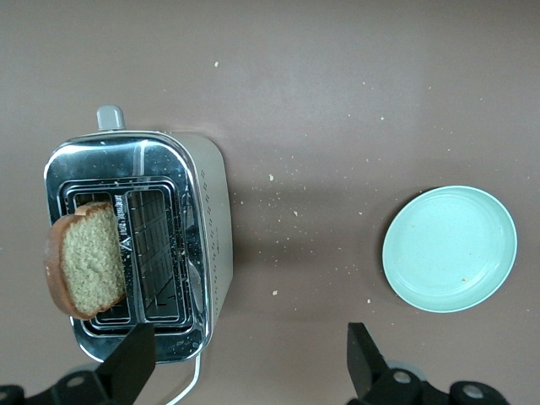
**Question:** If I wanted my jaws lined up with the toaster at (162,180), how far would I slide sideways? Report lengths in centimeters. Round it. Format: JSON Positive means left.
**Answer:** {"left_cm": 9}

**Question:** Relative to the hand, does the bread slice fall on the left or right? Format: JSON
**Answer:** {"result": "left"}

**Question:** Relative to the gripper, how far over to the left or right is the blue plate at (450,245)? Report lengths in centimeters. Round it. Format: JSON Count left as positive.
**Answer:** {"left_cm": -28}

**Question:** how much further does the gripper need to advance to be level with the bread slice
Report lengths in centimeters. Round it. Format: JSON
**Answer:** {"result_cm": 14}

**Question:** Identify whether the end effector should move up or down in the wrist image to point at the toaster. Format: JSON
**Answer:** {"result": "up"}

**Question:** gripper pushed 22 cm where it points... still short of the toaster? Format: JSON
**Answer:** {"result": false}

